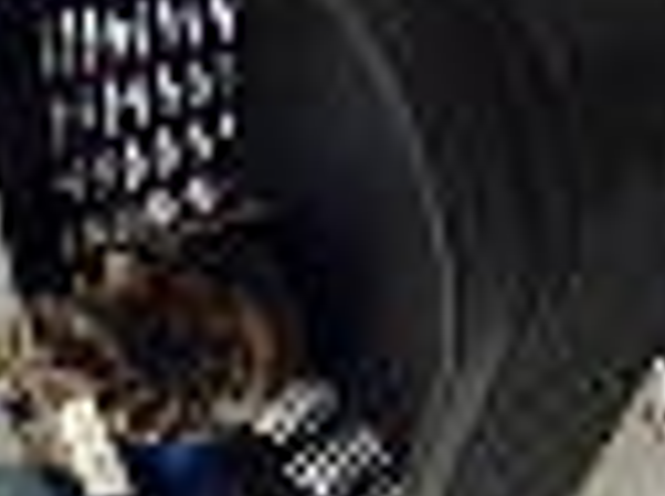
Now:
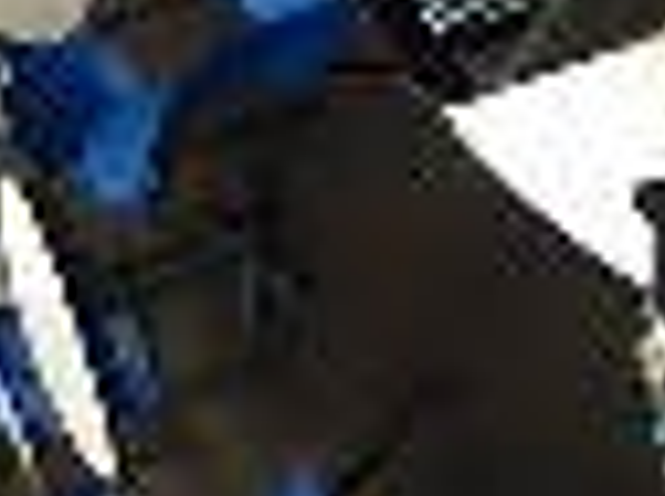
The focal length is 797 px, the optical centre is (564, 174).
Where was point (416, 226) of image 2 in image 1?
hidden
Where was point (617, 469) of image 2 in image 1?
out of view
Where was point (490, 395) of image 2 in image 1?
out of view
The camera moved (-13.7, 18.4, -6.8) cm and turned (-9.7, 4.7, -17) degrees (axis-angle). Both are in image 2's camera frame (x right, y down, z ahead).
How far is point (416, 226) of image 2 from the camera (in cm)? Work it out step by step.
Match in image 1: hidden, so can't triangulate
Depth by eye ≈ 202.3 cm
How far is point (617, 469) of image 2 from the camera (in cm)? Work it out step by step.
Match in image 1: out of view, so can't triangulate
Depth by eye ≈ 172.7 cm
